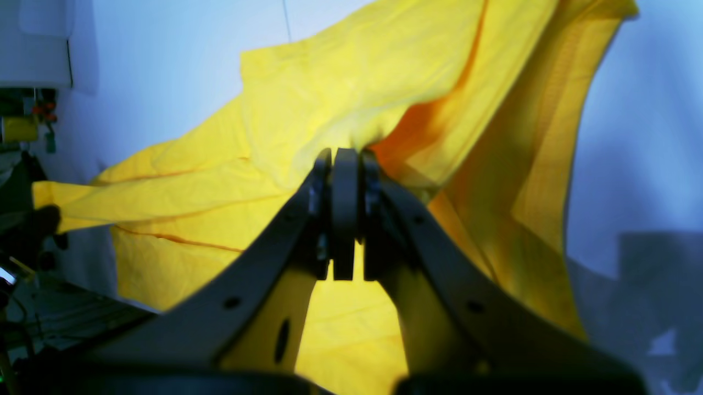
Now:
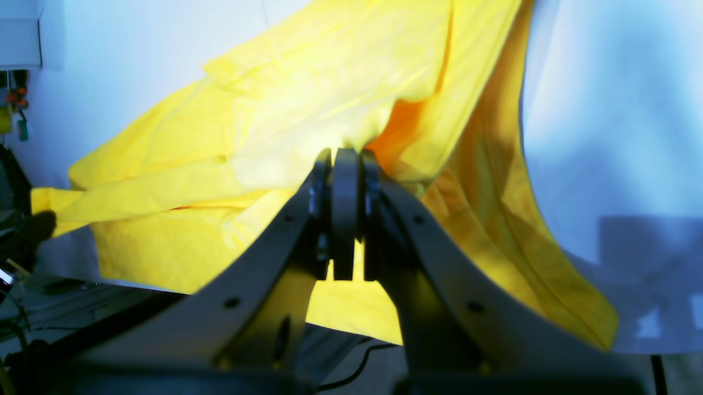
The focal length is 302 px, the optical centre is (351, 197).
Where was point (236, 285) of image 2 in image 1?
on the gripper
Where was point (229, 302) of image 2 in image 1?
on the gripper
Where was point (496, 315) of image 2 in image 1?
on the gripper
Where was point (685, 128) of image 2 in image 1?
out of view
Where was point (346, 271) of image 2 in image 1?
on the gripper
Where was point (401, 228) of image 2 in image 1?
on the gripper
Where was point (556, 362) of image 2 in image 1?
on the gripper
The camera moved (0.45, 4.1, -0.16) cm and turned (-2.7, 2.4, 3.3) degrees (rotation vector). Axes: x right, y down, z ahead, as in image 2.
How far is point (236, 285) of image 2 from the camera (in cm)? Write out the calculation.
In image 1: it moves with the camera, so can't triangulate
Depth by eye ~ 6.3 cm
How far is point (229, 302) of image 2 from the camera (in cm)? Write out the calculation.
In image 1: it moves with the camera, so can't triangulate
Depth by eye ~ 5.9 cm
